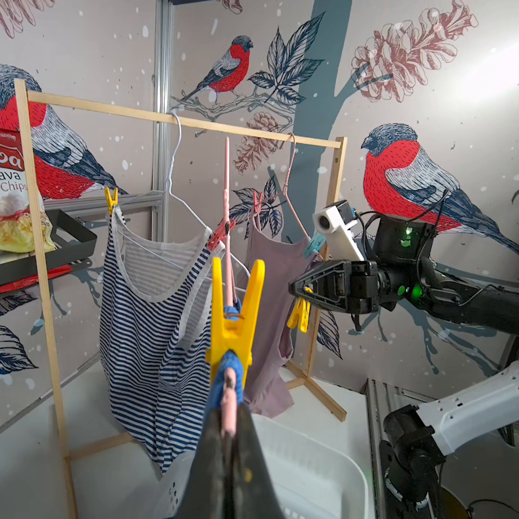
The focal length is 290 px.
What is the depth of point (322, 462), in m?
0.555
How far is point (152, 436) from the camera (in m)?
0.572
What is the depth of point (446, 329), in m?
0.754
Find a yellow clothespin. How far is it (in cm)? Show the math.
Location: (232, 334)
Edges: (211, 319), (255, 322)
Apparent size = sqrt((255 - 211)^2 + (322 - 319)^2) = 44 px
Actual size ≈ 1.7 cm
Distance from the camera = focal length * actual size / apparent size = 290 * 1.7 / 44 = 11.2 cm
